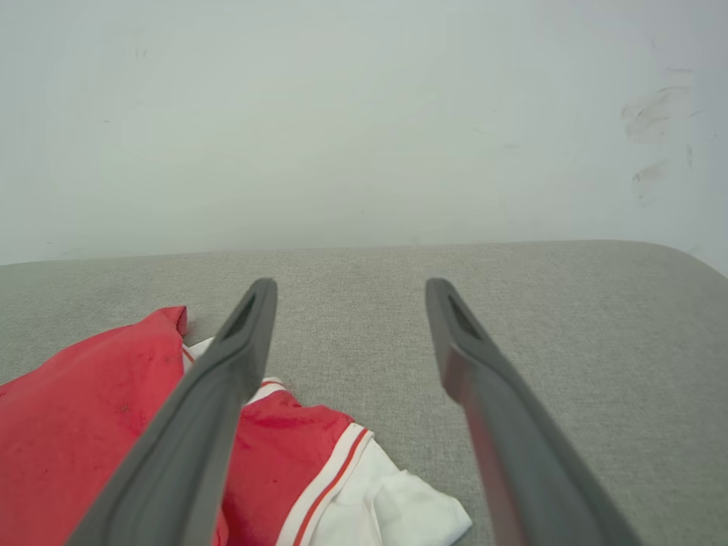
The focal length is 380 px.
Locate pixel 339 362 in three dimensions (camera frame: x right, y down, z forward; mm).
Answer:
(-21, 73, 310)

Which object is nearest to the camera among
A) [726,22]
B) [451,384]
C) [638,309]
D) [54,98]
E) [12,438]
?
[451,384]

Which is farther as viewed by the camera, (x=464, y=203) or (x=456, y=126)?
(x=464, y=203)

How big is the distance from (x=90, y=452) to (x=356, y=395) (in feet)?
0.571

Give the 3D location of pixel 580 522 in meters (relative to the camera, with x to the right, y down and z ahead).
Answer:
(0.032, 0.037, 0.056)

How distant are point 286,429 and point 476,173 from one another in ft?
1.602

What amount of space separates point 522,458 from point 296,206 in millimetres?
618

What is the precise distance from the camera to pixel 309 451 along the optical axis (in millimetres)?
241

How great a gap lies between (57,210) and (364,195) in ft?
2.011

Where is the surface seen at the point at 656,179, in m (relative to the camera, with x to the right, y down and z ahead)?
(0.447, -0.143, 0.573)

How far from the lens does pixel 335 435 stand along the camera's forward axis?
24.6 cm

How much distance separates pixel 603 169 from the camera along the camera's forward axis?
1.878 feet

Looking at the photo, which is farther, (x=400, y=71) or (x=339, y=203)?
(x=339, y=203)

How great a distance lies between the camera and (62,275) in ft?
1.598

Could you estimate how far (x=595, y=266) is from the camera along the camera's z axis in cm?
41.4

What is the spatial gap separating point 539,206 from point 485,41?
10.33 inches

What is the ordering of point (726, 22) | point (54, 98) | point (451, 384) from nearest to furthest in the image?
point (451, 384), point (726, 22), point (54, 98)

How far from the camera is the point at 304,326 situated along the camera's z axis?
0.348m

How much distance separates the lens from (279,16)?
0.493 m

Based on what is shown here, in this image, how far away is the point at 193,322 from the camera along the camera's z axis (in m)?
0.361

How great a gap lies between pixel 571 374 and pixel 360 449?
0.172m

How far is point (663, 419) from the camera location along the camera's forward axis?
0.842 feet
